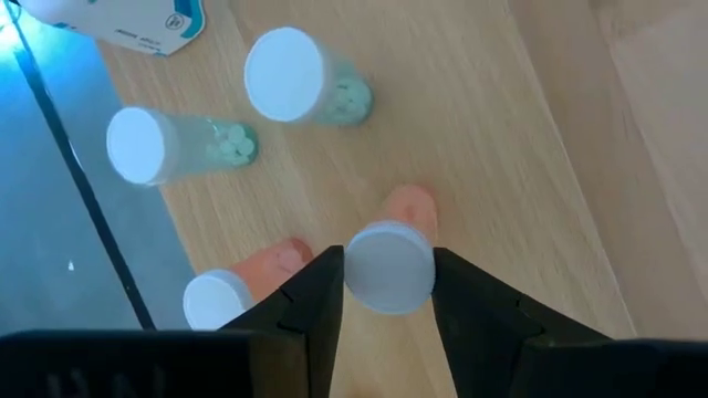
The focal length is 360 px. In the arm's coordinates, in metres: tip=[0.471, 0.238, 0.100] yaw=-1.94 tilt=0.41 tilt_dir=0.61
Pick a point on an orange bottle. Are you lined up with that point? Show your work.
Orange bottle: at (389, 260)
Going straight down, the gripper lands at: (390, 265)
Offset right in the picture ≈ 0.002 m
Offset up in the picture ≈ 0.003 m
Picture right, in the arm's axes = (cos(yaw), sin(yaw)) = (cos(-1.94), sin(-1.94)) = (-0.361, -0.933)
Picture up, in the arm's axes = (-sin(yaw), cos(yaw)) = (0.933, -0.361)
Move = offset right × picture right + offset up × picture up = 0.002 × (-0.361, -0.933) + 0.003 × (0.933, -0.361) = (0.002, -0.003) m
Goal = tip + move = (0.471, 0.238) + (0.002, -0.003) = (0.473, 0.235) m
Length of the move = √(0.002² + (-0.003)²) = 0.004 m
Lined up (within 0.02 m)? 0.004 < 0.02, so yes
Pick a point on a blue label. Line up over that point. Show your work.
Blue label: at (134, 20)
Going straight down, the gripper lands at: (390, 265)
Offset right in the picture ≈ -0.112 m
Offset up in the picture ≈ 0.090 m
Picture right, in the arm's axes = (cos(yaw), sin(yaw)) = (cos(-1.94), sin(-1.94)) = (-0.361, -0.933)
Picture up, in the arm's axes = (-sin(yaw), cos(yaw)) = (0.933, -0.361)
Move = offset right × picture right + offset up × picture up = -0.112 × (-0.361, -0.933) + 0.090 × (0.933, -0.361) = (0.124, 0.072) m
Goal = tip + move = (0.471, 0.238) + (0.124, 0.072) = (0.595, 0.310) m
Length of the move = √(0.124² + 0.072²) = 0.143 m
Lined up before the move (within 0.02 m)? 0.143 ≥ 0.02, so no
